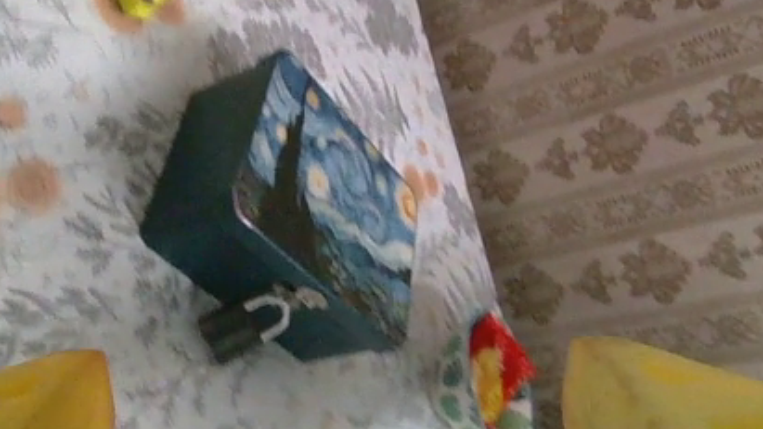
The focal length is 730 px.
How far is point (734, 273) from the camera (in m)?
0.722
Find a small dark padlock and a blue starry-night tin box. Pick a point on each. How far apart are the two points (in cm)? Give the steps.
Small dark padlock: pixel (229, 327), depth ≈ 41.4 cm
Blue starry-night tin box: pixel (277, 207), depth ≈ 39.7 cm
Offset in the image plane ≈ 7.7 cm
Depth offset = 41.4 - 39.7 = 1.7 cm
Distance = √(offset in the image plane² + depth offset²) = √(7.7² + 1.7²) = 7.9 cm
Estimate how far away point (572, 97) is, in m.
0.823
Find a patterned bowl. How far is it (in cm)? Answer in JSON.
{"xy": [455, 400], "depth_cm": 57.6}
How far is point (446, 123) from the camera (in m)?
0.831
